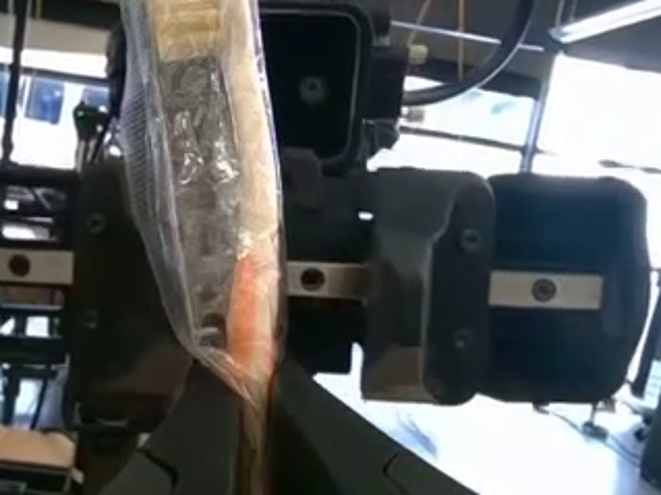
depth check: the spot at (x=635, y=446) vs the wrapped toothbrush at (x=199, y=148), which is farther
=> spot at (x=635, y=446)
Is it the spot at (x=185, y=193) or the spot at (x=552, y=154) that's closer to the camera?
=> spot at (x=185, y=193)
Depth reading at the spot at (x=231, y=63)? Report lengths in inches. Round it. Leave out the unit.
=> 4
